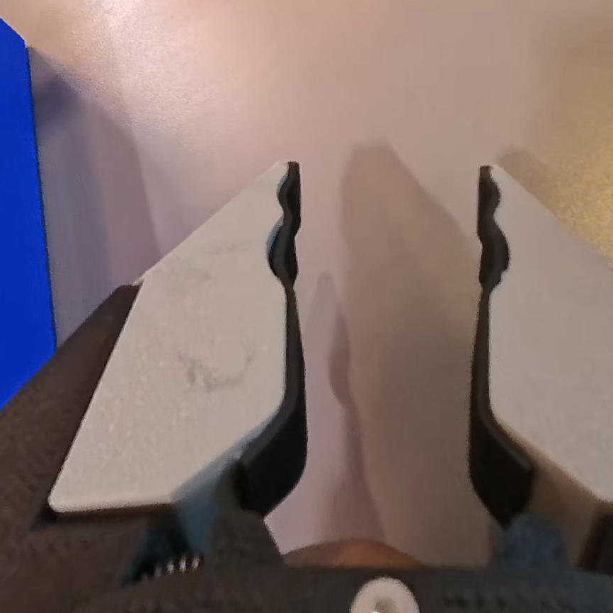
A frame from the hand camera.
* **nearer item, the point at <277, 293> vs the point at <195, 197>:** point at <277, 293>
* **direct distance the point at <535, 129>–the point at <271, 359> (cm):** 13
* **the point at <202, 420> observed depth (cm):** 8
